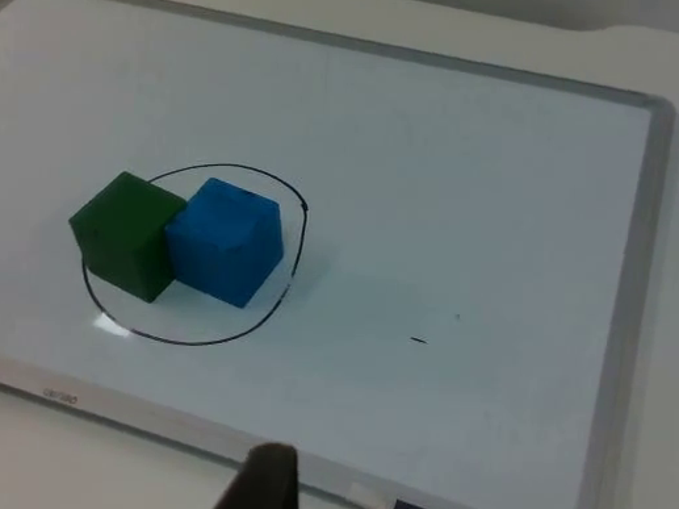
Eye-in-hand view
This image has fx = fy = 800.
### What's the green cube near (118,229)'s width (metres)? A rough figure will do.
about 0.06 m

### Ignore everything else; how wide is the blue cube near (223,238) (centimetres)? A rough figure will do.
about 7 cm

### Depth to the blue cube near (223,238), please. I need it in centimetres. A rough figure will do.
about 45 cm

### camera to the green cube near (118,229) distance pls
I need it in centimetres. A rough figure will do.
about 46 cm

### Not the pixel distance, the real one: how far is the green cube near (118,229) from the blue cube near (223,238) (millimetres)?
about 62 mm

